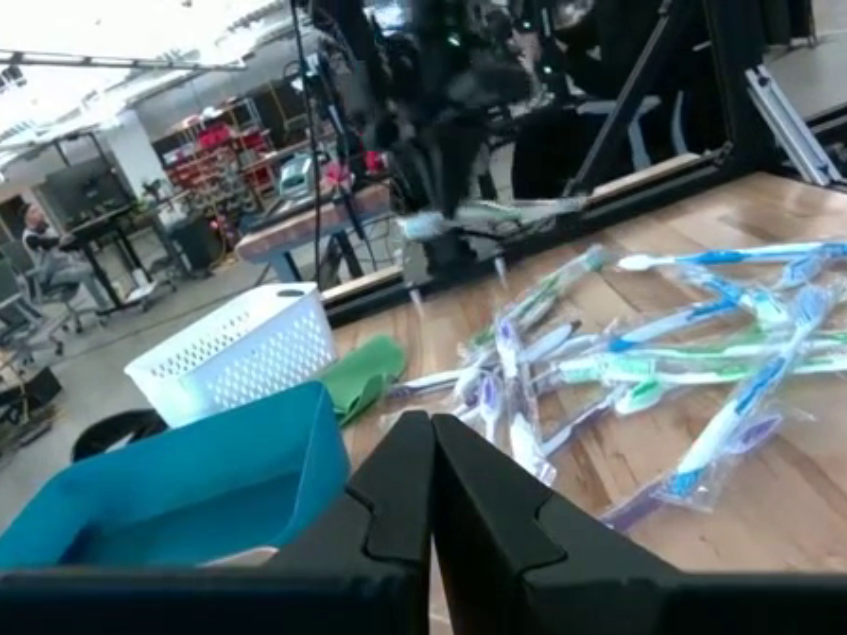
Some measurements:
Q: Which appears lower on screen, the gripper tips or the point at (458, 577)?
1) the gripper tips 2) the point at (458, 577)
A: 2
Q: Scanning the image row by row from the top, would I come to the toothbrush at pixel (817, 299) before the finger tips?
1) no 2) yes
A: 2
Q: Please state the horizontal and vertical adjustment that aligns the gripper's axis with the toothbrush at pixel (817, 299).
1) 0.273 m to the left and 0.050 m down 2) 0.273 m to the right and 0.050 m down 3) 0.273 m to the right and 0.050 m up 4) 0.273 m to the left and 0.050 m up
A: 2
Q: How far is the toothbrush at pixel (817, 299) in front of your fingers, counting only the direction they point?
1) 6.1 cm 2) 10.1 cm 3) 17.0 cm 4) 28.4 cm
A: 4
